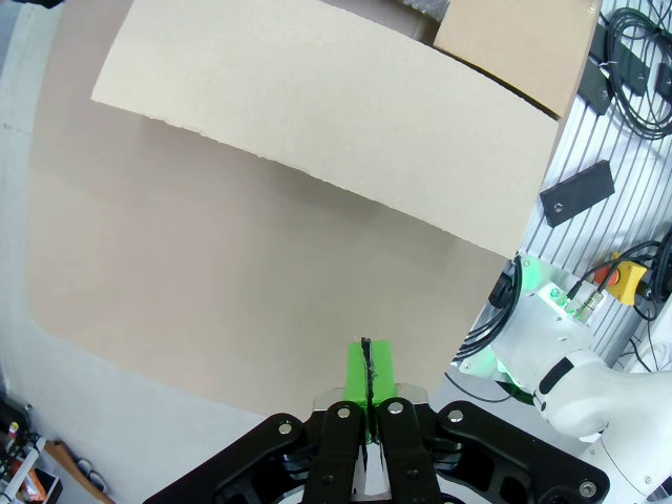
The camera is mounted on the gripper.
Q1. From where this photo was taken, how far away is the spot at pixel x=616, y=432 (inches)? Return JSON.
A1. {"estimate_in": 11.9}

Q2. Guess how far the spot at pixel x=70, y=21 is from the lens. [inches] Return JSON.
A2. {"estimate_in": 11.8}

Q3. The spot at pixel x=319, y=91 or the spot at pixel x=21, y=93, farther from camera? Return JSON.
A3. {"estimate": "spot at pixel x=21, y=93"}

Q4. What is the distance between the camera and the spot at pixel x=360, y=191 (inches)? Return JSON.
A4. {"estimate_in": 9.8}

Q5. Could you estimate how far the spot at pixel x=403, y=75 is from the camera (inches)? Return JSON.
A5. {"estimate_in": 9.4}

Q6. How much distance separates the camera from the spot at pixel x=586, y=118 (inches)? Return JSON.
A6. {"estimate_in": 19.4}

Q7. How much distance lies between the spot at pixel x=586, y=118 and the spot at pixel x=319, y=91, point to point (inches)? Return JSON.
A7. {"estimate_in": 20.0}

